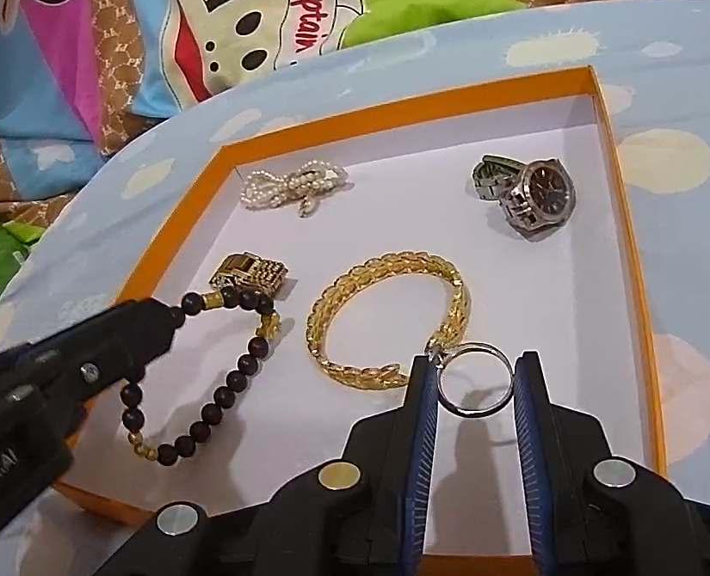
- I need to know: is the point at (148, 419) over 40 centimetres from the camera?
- Nope.
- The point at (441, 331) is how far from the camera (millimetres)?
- 172 millimetres.
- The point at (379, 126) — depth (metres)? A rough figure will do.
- 0.26 metres.
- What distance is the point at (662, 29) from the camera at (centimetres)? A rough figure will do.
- 27 centimetres.
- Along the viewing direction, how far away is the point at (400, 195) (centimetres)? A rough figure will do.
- 24 centimetres.
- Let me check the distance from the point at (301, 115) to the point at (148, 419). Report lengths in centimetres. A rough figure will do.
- 23 centimetres.
